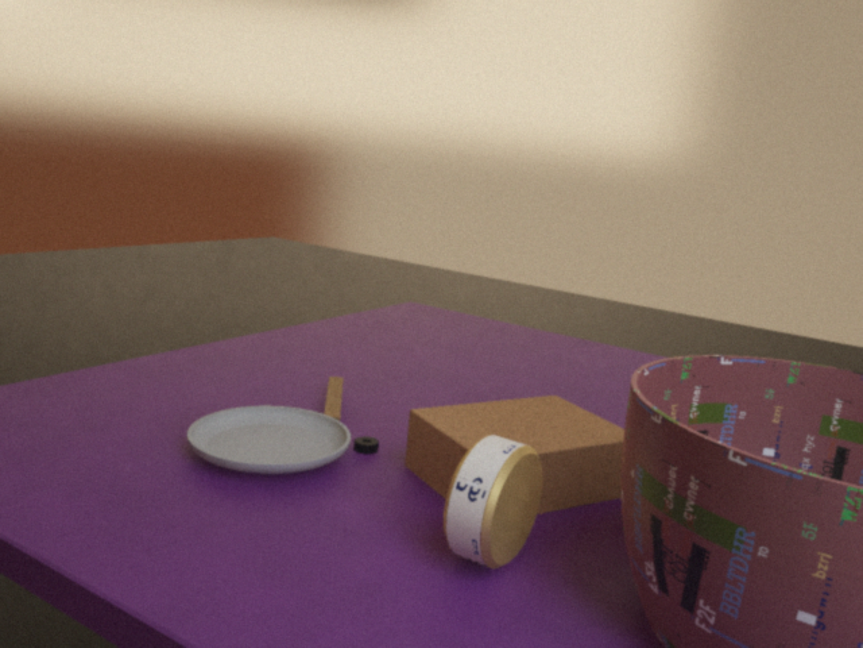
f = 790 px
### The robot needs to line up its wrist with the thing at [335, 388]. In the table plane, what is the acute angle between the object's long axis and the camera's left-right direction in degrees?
85°

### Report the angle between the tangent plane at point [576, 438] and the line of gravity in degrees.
90°

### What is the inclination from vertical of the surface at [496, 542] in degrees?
0°

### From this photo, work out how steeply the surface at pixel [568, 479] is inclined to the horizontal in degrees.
90°

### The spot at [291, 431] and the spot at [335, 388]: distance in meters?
0.12 m

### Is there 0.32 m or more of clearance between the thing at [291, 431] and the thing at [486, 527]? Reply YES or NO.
NO

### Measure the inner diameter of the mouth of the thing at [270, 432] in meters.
0.13 m

